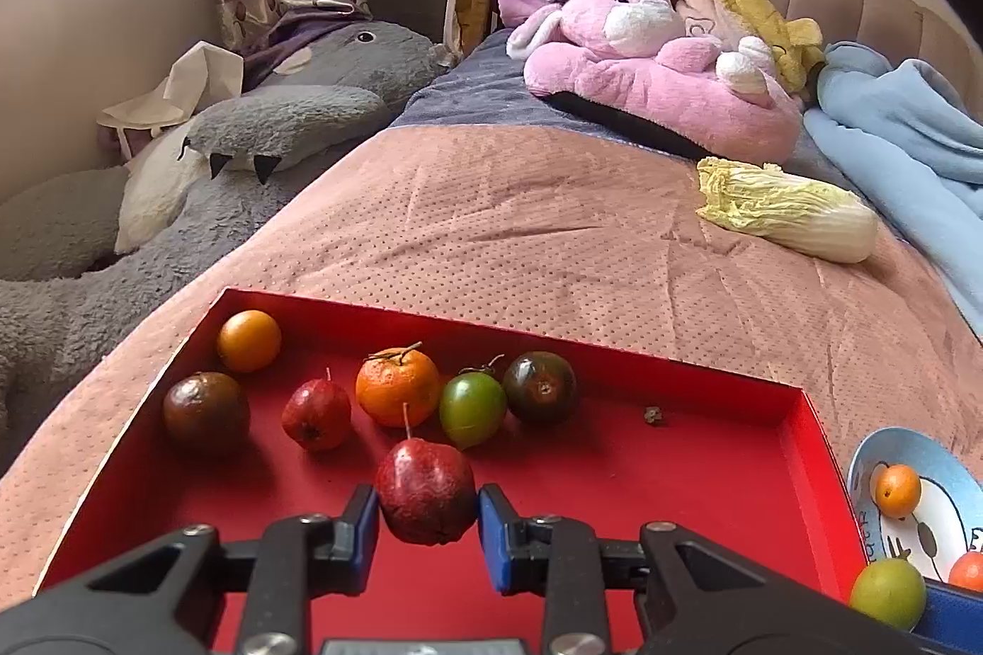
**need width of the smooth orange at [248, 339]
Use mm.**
34mm

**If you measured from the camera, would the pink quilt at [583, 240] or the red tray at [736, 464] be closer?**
The red tray

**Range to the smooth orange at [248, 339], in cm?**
25.4cm

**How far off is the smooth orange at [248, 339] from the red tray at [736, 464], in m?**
0.269m

